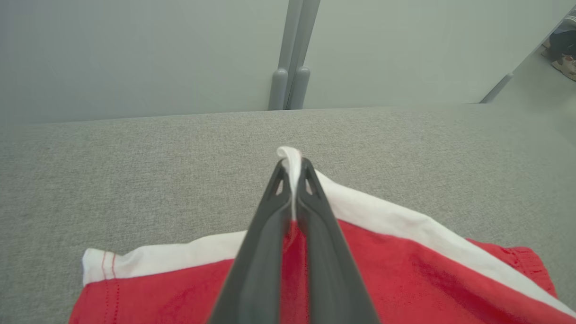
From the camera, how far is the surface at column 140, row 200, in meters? It's about 0.163 meters away.
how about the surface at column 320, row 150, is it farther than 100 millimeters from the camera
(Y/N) Y.
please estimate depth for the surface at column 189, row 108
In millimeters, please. The surface at column 189, row 108 sits about 540 millimeters away.
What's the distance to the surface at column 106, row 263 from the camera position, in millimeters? Estimated at 123 millimeters.
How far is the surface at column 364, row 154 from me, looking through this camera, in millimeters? Its depth is about 236 millimeters.
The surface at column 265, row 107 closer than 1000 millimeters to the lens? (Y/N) Y.
